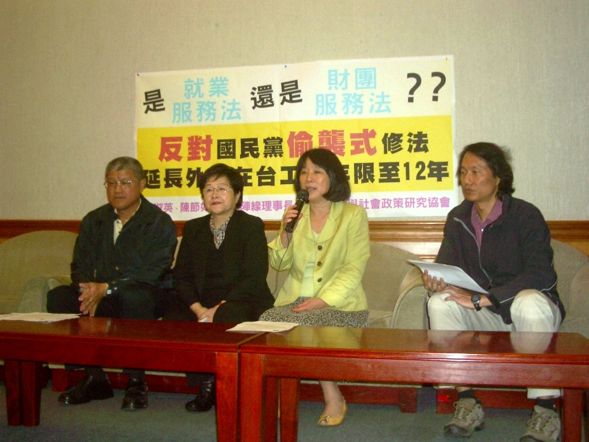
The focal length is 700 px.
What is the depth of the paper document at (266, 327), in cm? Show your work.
Edges: (226, 330), (298, 324)
Real size ≈ 27.2 cm
Apparent size = √((298 − 226)² + (330 − 324)²) = 72 px
Depth = focal length × real size / apparent size = 700 × 27.2 / 72 = 264.4 cm
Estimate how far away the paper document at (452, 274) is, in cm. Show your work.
Edges: (407, 260), (488, 292)
Real size ≈ 35.0 cm
Apparent size = √((488 − 407)² + (292 − 260)²) = 87 px
Depth = focal length × real size / apparent size = 700 × 35.0 / 87 = 281.6 cm
